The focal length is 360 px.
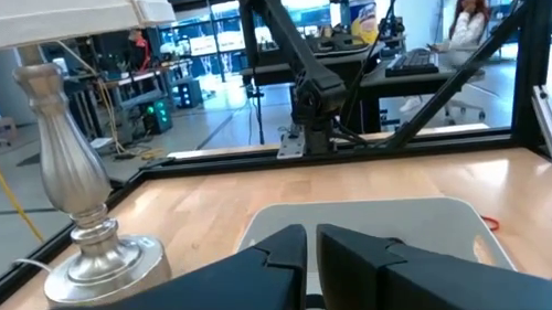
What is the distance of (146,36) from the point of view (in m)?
4.360

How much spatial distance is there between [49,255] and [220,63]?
14.621 ft

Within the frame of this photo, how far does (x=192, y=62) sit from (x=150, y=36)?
59.1 cm

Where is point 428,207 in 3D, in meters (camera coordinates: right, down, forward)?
(0.141, 0.049, 0.327)

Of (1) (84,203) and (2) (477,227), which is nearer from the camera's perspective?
(2) (477,227)

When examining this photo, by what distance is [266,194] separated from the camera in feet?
1.926

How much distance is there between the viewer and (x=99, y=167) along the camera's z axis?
0.357m

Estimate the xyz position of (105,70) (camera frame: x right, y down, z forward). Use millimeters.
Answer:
(-1955, -969, 4113)

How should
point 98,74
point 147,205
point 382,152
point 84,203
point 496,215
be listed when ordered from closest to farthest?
1. point 84,203
2. point 496,215
3. point 147,205
4. point 382,152
5. point 98,74

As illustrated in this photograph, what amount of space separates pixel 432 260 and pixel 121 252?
0.383 metres

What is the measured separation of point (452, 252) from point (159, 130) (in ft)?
14.292

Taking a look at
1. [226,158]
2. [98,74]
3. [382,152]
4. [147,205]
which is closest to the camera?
[147,205]

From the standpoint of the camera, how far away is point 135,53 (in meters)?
4.277

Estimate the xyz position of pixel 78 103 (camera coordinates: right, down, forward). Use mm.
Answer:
(-2311, -605, 4182)

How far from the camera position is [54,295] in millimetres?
343

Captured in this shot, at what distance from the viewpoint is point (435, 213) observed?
1.071ft

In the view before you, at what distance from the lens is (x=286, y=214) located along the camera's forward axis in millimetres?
355

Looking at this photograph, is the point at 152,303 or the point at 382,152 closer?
the point at 152,303

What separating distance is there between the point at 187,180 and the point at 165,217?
15.7 cm

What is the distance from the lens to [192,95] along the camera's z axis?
189.17 inches

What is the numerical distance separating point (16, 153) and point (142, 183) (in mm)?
4989

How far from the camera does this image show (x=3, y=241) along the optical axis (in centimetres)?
244.3
